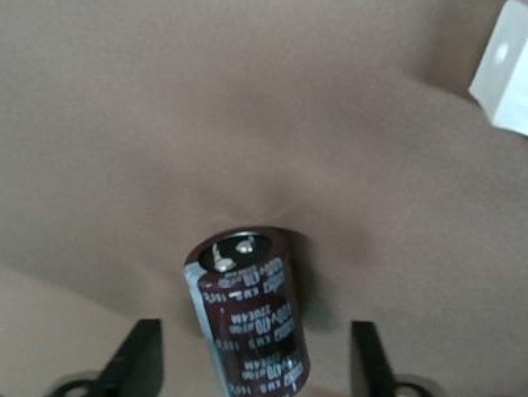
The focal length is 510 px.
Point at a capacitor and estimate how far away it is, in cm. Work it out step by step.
Pixel: (250, 322)
Edge pixels: (201, 327), (297, 311)
Apparent span = sqrt((297 - 201)**2 + (327 - 311)**2) = 97 px
Physical span ~ 2.8 cm
Distance = focal length * physical span / apparent span = 510 * 2.8 / 97 = 14.7 cm
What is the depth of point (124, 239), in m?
0.167
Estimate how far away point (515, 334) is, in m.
0.168
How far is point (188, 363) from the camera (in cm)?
18.6
